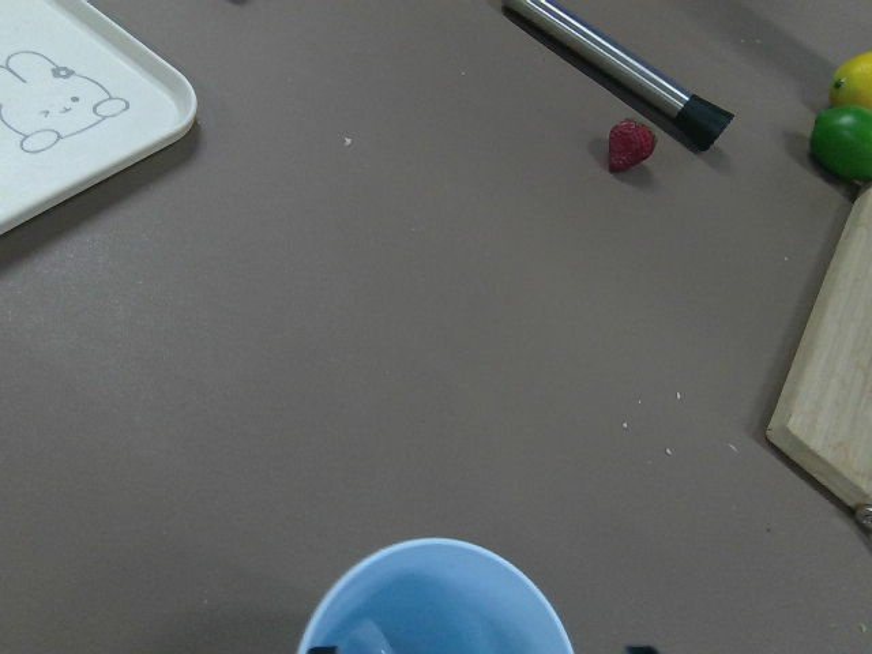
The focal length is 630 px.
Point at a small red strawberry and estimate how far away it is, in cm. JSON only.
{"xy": [631, 139], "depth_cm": 42.9}
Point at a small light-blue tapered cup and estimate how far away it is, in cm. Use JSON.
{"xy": [428, 596], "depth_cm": 20.5}
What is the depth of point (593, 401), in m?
0.330
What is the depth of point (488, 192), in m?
0.390
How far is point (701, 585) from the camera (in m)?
0.293
